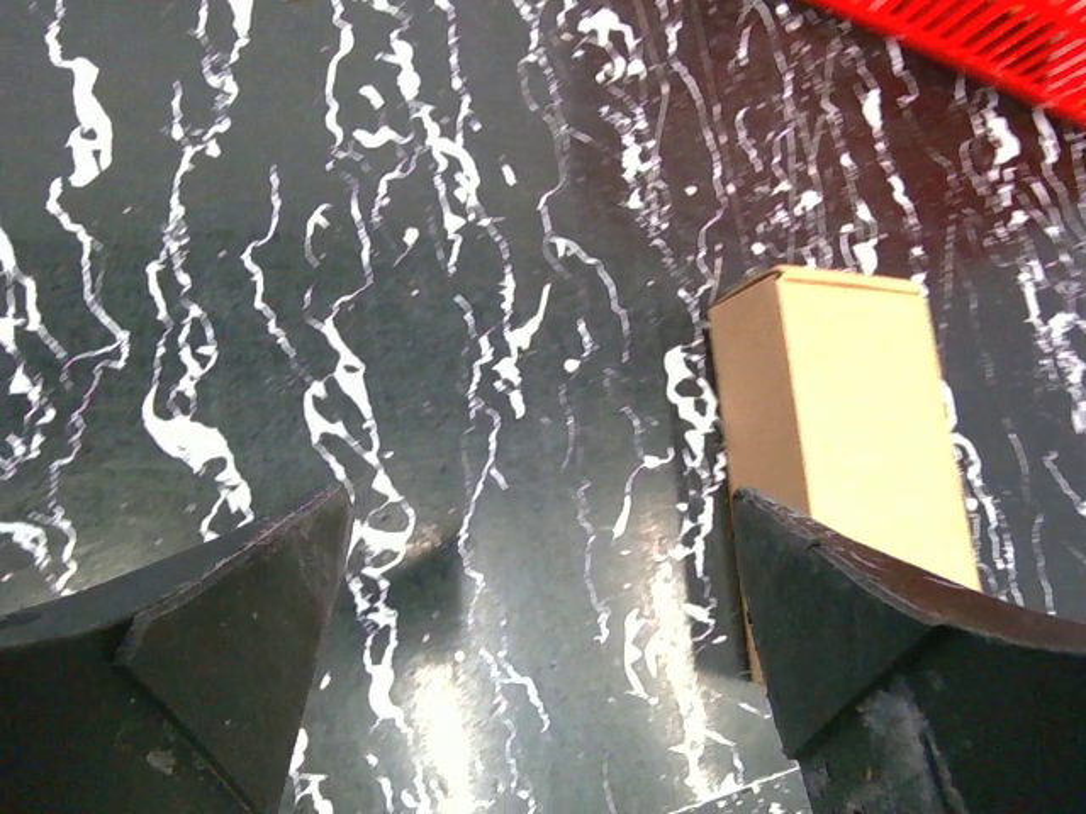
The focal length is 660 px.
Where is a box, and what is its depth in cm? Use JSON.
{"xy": [823, 355], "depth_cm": 28.8}
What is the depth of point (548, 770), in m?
0.26
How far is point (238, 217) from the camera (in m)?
0.26
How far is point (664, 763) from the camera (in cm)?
27.7
